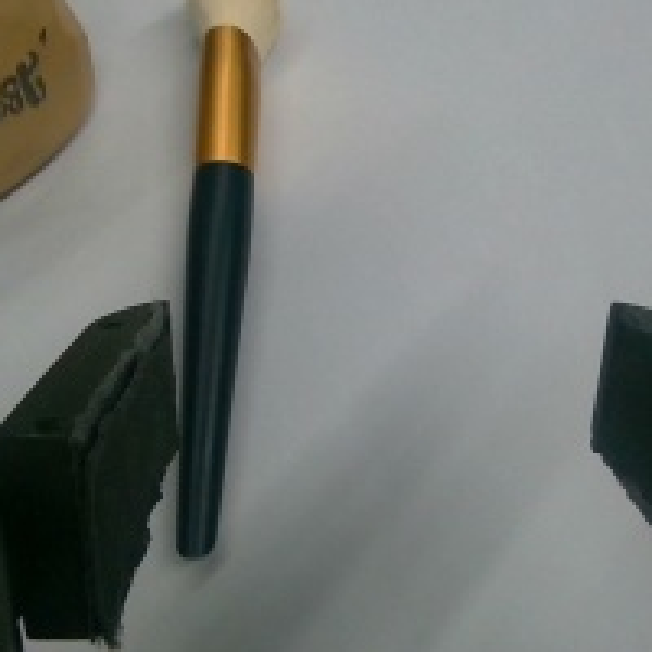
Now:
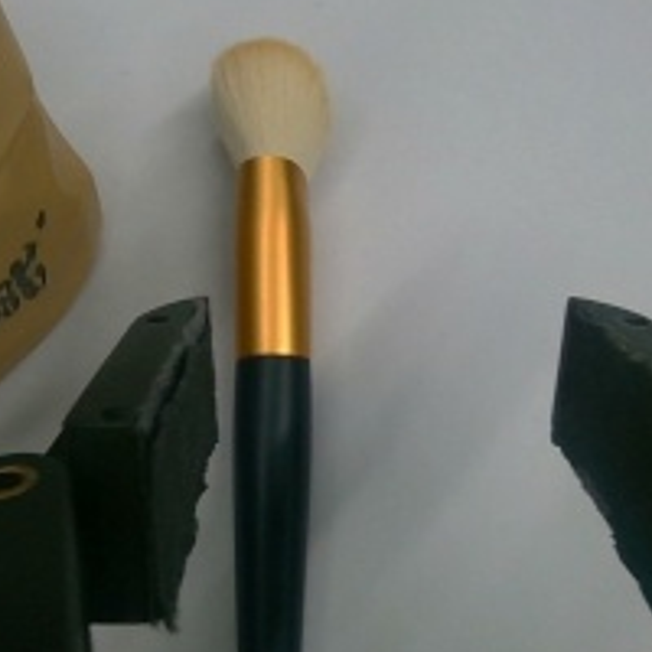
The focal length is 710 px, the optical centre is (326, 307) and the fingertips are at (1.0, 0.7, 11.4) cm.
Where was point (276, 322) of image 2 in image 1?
[229, 140]
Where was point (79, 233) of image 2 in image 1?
[74, 73]
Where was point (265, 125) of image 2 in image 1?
[225, 3]
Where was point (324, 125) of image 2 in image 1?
[274, 18]
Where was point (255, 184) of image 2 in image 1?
[217, 46]
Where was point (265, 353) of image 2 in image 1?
[219, 162]
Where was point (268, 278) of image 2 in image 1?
[225, 109]
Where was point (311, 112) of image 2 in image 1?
[262, 1]
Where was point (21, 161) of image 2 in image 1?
out of view
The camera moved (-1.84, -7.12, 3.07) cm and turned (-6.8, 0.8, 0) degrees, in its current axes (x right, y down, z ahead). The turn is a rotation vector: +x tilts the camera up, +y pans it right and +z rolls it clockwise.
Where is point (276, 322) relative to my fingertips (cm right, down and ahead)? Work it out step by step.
In image 1: (229, 140)
Lens distortion: small
With the camera's turn undone = (229, 140) rotated by (6.8, -0.8, 0) degrees = (215, 48)
Shift in y = 48 - 322 = -274 px
Pixels from centre = 48 - 307 = -259 px
Depth = (focal length * move down - pixels from centre * move ahead) / shift = (710 * (-7.12) - (-259) * 3.07) / (-274) = (-5055.2 - (-795.13)) / (-274) = -4260.07 / (-274) = 15.5 cm
Right of the camera = (x - centre x) * depth / focal length = (276 - 326) * 15.5 / 710 = -1.1 cm
Down from the camera = (y - centre y) * depth / focal length = (322 - 307) * 15.5 / 710 = 0.3 cm
Offset = (right, down, depth) - fingertips = (-1.1, 0.3, 15.5) - (1.0, 0.7, 11.4) = (-2.1, -0.4, 4.1) cm
Between the fingers? no
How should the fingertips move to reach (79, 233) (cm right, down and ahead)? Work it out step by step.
In image 1: (74, 73)
Lens distortion: small
With the camera's turn undone = (74, 73) rotated by (6.8, -0.8, 0) degrees = (50, -26)
Shift in y = -26 - 233 = -259 px
Pixels from centre = -26 - 307 = -333 px
Depth = (focal length * move down - pixels from centre * move ahead) / shift = (710 * (-7.12) - (-333) * 3.07) / (-259) = (-5055.2 - (-1022.31)) / (-259) = -4032.89 / (-259) = 15.6 cm
Right of the camera = (x - centre x) * depth / focal length = (79 - 326) * 15.6 / 710 = -5.4 cm
Down from the camera = (y - centre y) * depth / focal length = (233 - 307) * 15.6 / 710 = -1.6 cm
Offset = (right, down, depth) - fingertips = (-5.4, -1.6, 15.6) - (1.0, 0.7, 11.4) = (-6.4, -2.3, 4.2) cm
Between the fingers? no
